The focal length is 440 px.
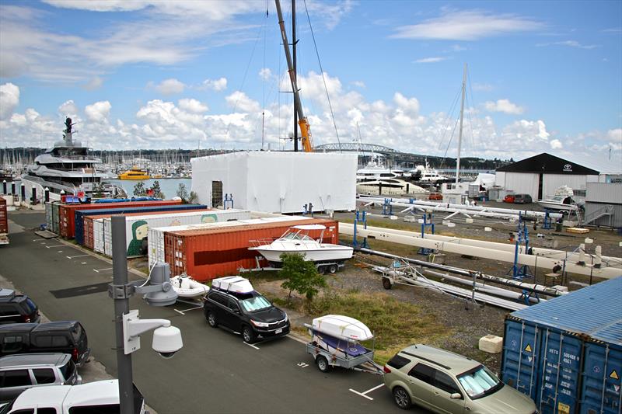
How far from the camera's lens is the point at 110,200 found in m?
44.2

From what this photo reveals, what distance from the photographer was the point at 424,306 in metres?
17.3

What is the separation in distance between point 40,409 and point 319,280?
10.4 m

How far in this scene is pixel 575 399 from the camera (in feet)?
28.2

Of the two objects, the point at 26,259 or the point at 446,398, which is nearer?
the point at 446,398

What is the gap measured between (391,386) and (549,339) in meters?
3.48

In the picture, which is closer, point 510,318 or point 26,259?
point 510,318

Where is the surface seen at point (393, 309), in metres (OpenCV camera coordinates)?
(3.15, 3.91, 16.75)

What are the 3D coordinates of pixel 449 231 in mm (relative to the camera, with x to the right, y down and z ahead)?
(11945, 2074, 37844)

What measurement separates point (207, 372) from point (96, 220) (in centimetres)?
2035

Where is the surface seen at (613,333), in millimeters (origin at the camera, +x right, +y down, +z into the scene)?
(5990, 2513, 8719)

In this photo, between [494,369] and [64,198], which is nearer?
[494,369]

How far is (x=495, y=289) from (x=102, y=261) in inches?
840

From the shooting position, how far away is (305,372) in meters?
11.5

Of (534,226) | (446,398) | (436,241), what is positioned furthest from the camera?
(534,226)

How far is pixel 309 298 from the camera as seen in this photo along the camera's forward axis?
17.0 metres

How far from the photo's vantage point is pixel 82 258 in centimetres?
2675

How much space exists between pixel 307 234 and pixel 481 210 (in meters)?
27.0

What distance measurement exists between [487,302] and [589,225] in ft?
104

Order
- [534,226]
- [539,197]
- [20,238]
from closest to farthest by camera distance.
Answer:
1. [20,238]
2. [534,226]
3. [539,197]

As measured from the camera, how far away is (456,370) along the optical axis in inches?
364

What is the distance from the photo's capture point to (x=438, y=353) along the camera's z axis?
33.2ft

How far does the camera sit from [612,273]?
18.5 metres
